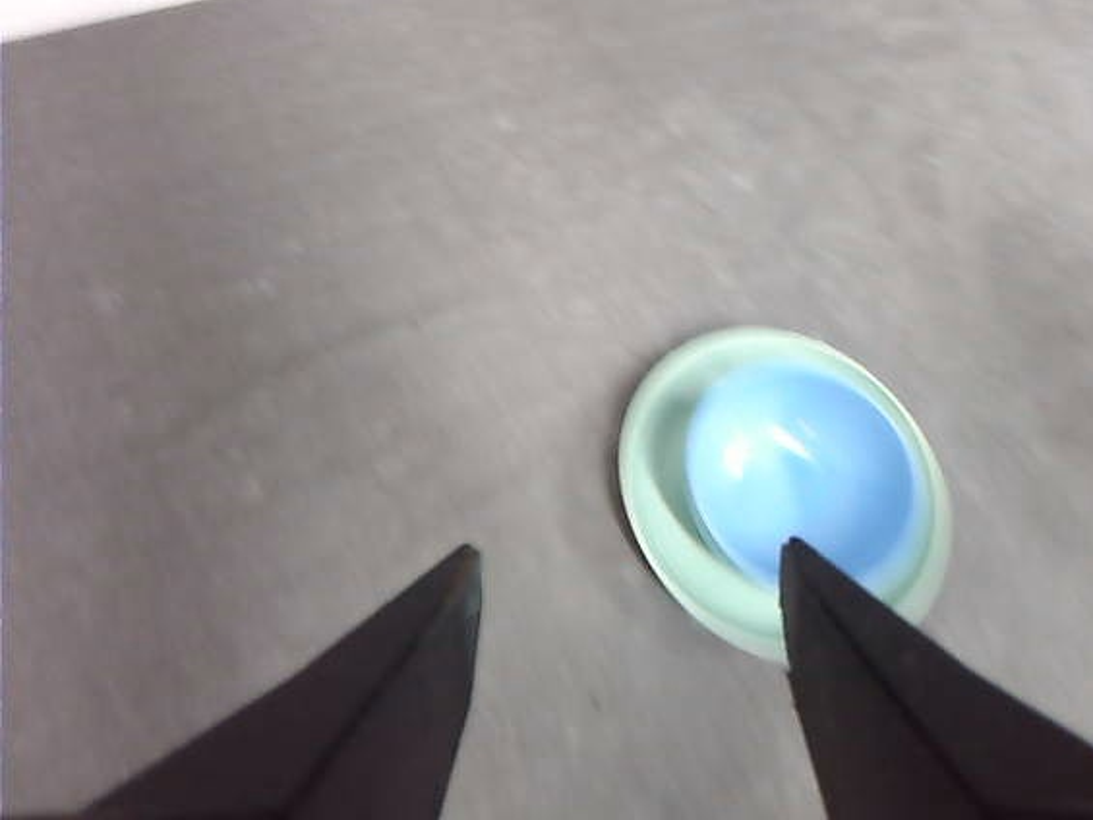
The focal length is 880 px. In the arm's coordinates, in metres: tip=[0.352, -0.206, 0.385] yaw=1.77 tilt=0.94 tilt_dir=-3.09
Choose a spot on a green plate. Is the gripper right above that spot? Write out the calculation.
Green plate: pixel (668, 511)
Going straight down, the gripper lands at: (489, 814)
Error right in the image ≈ 0.087 m
Error up in the image ≈ 0.155 m
Image right, in the arm's axes = (cos(yaw), sin(yaw)) = (cos(1.77), sin(1.77)) = (-0.198, 0.980)
Image up, in the arm's axes = (-sin(yaw), cos(yaw)) = (-0.980, -0.198)
Move = error right × image right + error up × image up = 0.087 × (-0.198, 0.980) + 0.155 × (-0.980, -0.198) = (-0.169, 0.055) m
Goal = tip + move = (0.352, -0.206) + (-0.169, 0.055) = (0.183, -0.151) m
Distance to move = √((-0.169)² + 0.055²) = 0.178 m
Lined up (within 0.02 m)? 0.178 ≥ 0.02, so no
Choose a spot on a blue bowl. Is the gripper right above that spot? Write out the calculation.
Blue bowl: pixel (797, 474)
Going straight down, the gripper lands at: (489, 814)
Error right in the image ≈ 0.170 m
Error up in the image ≈ 0.187 m
Image right, in the arm's axes = (cos(yaw), sin(yaw)) = (cos(1.77), sin(1.77)) = (-0.198, 0.980)
Image up, in the arm's axes = (-sin(yaw), cos(yaw)) = (-0.980, -0.198)
Move = error right × image right + error up × image up = 0.170 × (-0.198, 0.980) + 0.187 × (-0.980, -0.198) = (-0.217, 0.130) m
Goal = tip + move = (0.352, -0.206) + (-0.217, 0.130) = (0.135, -0.076) m
Distance to move = √((-0.217)² + 0.130²) = 0.253 m
Lined up (within 0.02 m)? 0.253 ≥ 0.02, so no
